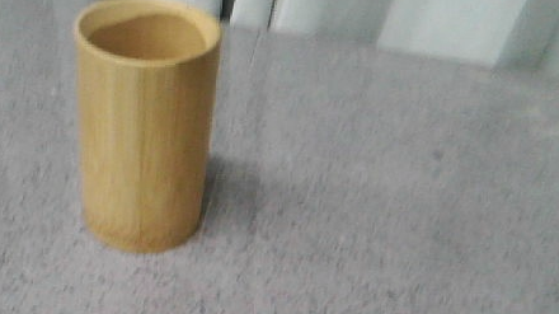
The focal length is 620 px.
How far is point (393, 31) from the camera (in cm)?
68.3
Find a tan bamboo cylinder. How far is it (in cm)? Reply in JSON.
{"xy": [146, 48], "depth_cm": 37.8}
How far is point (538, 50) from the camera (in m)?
0.65
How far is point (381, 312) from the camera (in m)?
0.37
